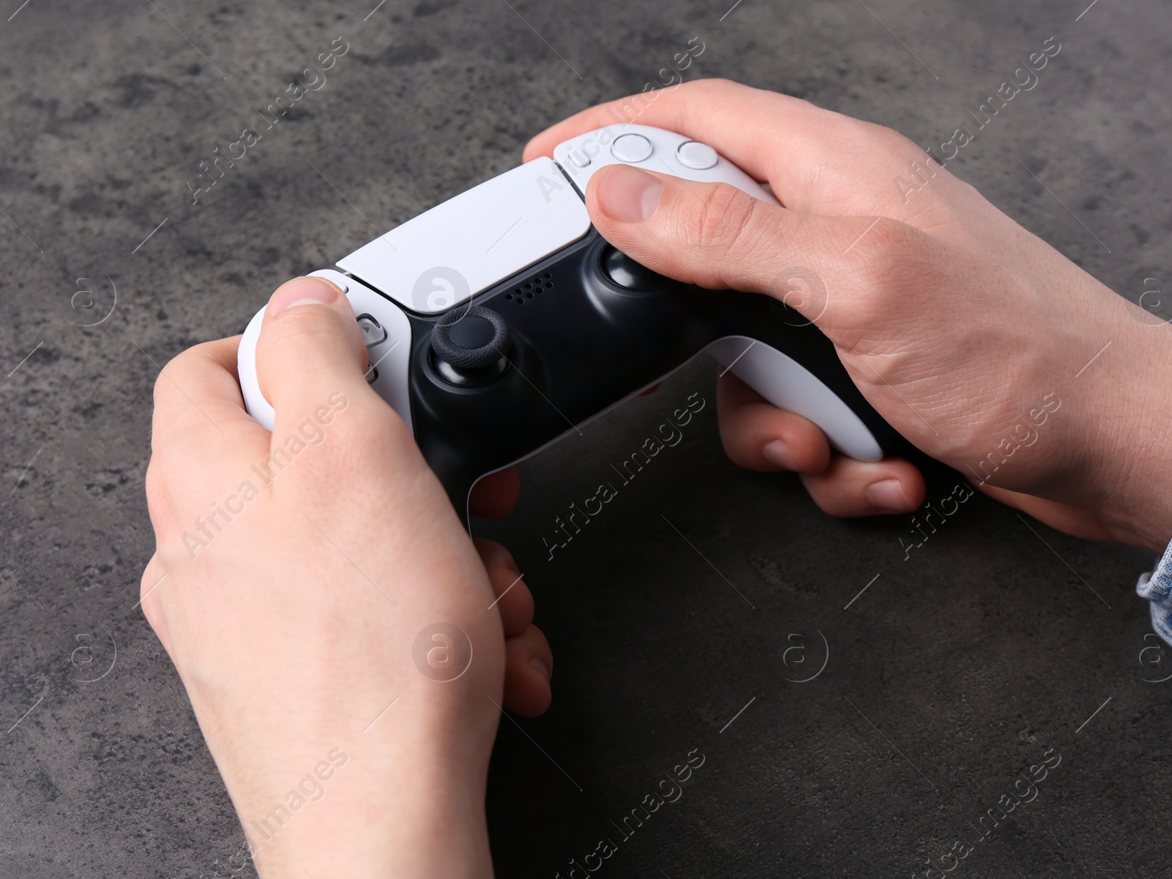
1. Would the controller touchpad be more than 0.6m from the camera in this shot?
No
2. When you look at this photo, can you tell me which of the two, the spot at (308, 596) or the spot at (44, 572), is positioned farther away from the camera that took it?
The spot at (44, 572)
3. Can you tell me whether the spot at (278, 482) or the spot at (969, 589) is closer to the camera?
The spot at (278, 482)
4. Estimate, in the real 3D scene, the distance from the controller touchpad at (475, 237) to the spot at (308, 596). [metres] Roughly is fine.
~0.11m
